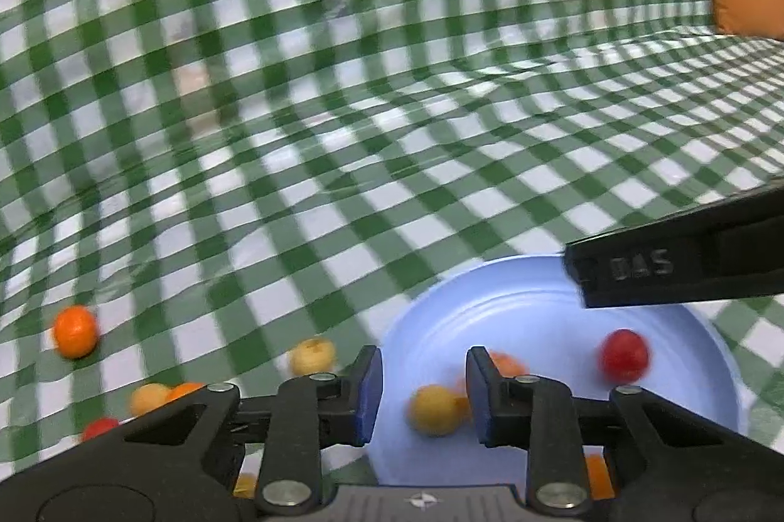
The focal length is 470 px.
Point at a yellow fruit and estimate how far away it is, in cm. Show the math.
Location: (312, 356)
Edges: (289, 360), (335, 352)
Size in the image = √((335 - 289)² + (360 - 352)²) = 47 px
Actual size ≈ 2.7 cm
Distance = focal length × actual size / size in the image = 470 × 2.7 / 47 = 27.0 cm
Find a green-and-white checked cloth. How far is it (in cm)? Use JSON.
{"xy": [256, 81], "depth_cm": 47.9}
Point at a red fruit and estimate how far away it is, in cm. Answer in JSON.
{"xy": [626, 351], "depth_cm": 23.4}
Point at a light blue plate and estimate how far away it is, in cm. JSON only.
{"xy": [518, 305], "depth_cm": 29.0}
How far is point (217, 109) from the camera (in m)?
0.47
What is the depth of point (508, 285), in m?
0.29
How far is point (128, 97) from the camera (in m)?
0.41
